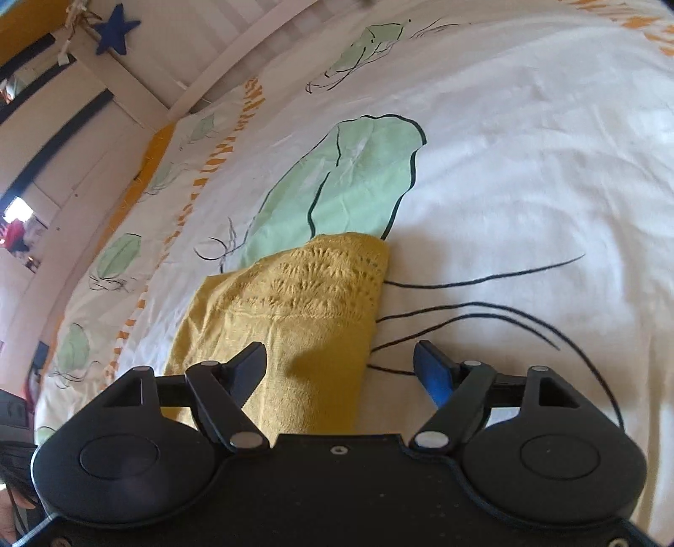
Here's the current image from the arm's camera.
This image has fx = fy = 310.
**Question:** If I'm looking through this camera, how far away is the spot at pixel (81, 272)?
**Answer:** That's 0.704 meters.

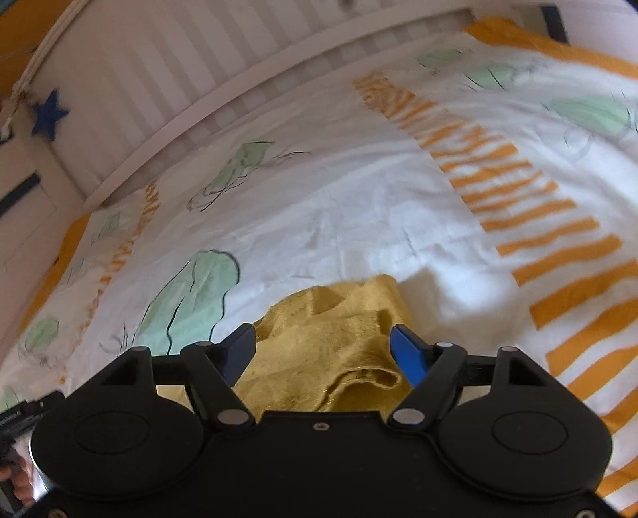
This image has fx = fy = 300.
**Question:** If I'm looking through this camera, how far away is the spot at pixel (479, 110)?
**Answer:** That's 0.348 meters.

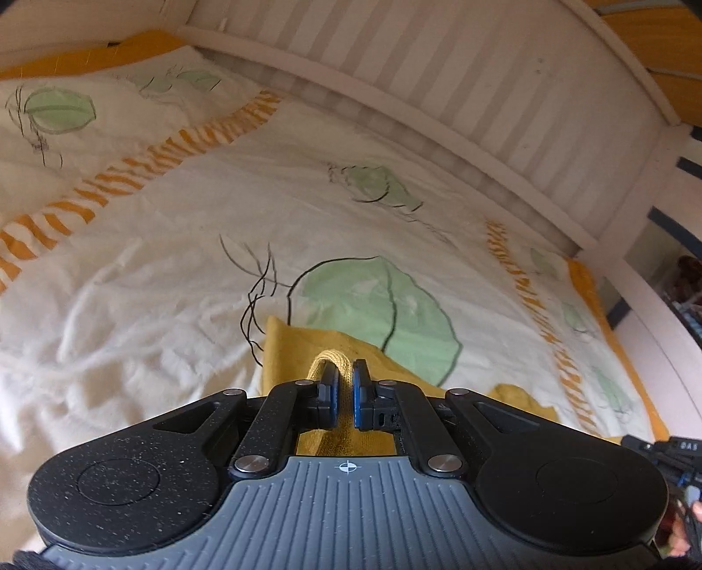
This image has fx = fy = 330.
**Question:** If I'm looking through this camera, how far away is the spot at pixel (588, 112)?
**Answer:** That's 0.804 meters.

